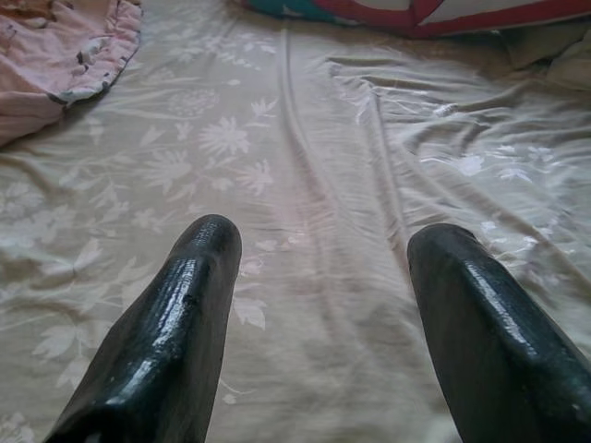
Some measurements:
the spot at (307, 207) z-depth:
49.4 cm.
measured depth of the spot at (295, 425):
31.8 cm.
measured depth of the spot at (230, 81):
70.0 cm.
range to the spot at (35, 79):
61.7 cm.
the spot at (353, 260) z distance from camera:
43.3 cm.
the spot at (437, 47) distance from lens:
80.6 cm.
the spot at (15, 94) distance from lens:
53.7 cm.
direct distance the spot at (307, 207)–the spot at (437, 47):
56.3 cm.
